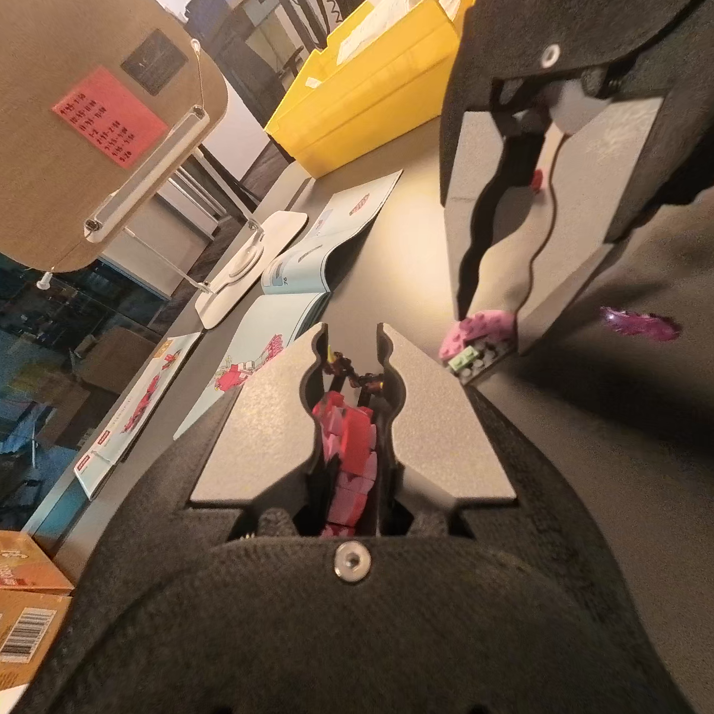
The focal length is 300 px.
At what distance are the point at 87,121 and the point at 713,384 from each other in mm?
570

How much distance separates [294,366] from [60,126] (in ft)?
1.515

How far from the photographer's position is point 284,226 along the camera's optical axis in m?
0.475

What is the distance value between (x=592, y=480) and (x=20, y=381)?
5241mm

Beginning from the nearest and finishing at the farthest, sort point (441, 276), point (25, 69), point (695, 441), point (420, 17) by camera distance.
point (695, 441), point (441, 276), point (420, 17), point (25, 69)

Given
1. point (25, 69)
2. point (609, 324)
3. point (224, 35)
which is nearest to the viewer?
point (609, 324)

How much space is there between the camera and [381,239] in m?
0.301

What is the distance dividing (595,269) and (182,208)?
14.920 feet

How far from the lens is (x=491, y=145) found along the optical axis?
128mm

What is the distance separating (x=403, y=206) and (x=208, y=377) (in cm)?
29.3

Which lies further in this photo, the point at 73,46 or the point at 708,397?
the point at 73,46

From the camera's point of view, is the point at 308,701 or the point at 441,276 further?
the point at 441,276

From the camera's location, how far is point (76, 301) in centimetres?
356.3

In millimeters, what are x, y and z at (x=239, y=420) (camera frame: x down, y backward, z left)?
(17, -82, 32)

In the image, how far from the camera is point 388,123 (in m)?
0.393

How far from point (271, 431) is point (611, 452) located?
0.133m

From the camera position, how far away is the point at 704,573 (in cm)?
9.4

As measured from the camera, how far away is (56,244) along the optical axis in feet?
1.104

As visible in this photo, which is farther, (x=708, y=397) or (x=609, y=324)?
(x=609, y=324)

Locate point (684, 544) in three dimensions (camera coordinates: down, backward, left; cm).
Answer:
(6.1, -9.9, -10.7)

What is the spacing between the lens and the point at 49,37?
1.049 ft

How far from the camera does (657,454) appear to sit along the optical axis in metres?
0.113

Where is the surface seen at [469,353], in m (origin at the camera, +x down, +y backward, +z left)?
(-0.003, -0.173, -0.064)
